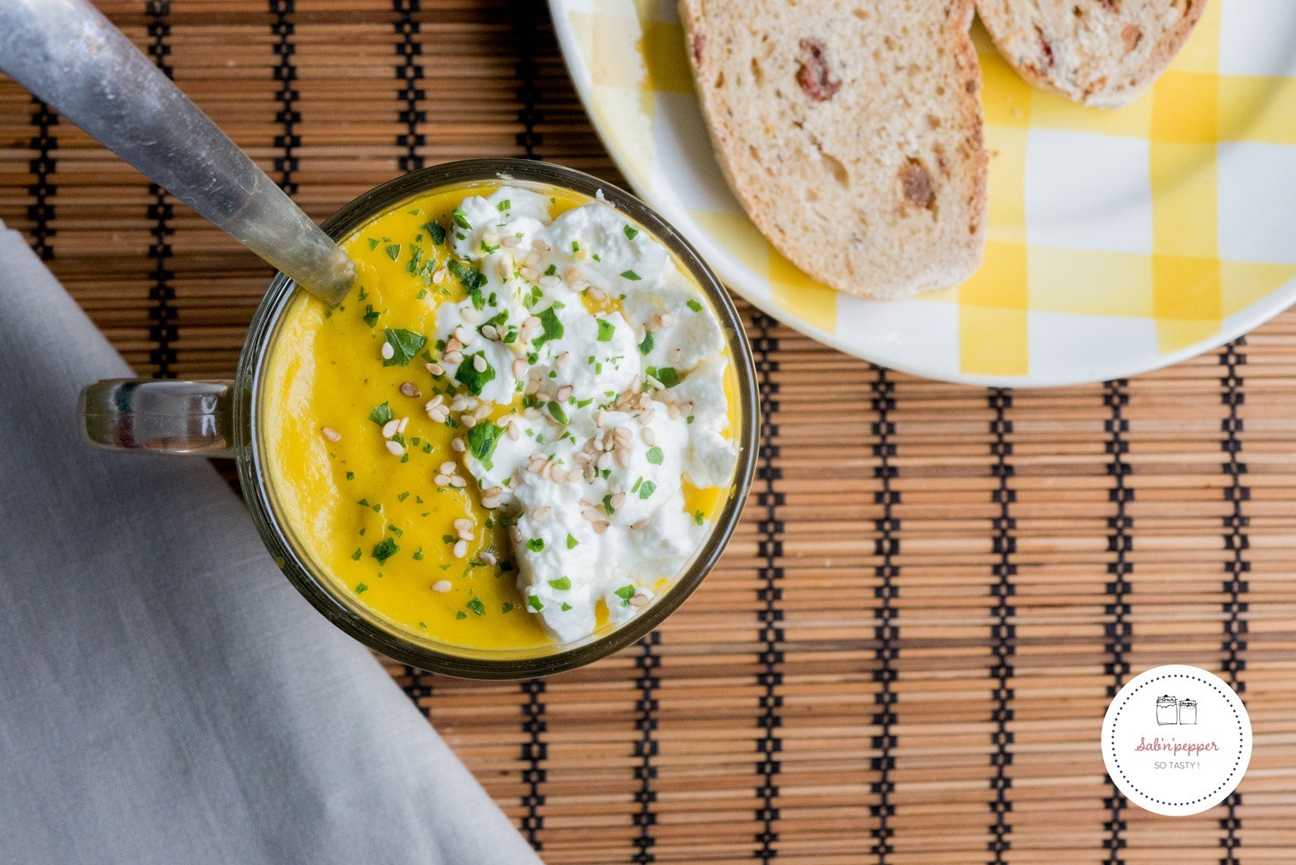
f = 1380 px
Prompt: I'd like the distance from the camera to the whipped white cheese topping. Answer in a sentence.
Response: Relative to the camera, the whipped white cheese topping sits at a depth of 24.3 cm.

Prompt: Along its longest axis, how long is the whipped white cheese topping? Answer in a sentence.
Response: The longest side of the whipped white cheese topping is approximately 7.6 cm.

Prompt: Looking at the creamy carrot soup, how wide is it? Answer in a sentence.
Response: The creamy carrot soup measures 8.3 cm across.

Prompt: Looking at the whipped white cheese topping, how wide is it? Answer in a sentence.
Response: Width-wise, the whipped white cheese topping comes in at 4.7 cm.

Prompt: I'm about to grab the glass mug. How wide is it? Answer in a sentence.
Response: The glass mug is approximately 12.2 cm in width.

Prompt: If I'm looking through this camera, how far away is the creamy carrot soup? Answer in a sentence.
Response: The picture puts the creamy carrot soup at a depth of 24.3 cm.

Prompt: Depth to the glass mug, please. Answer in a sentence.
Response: Seen from the camera, the glass mug lies at a depth of 24.6 cm.

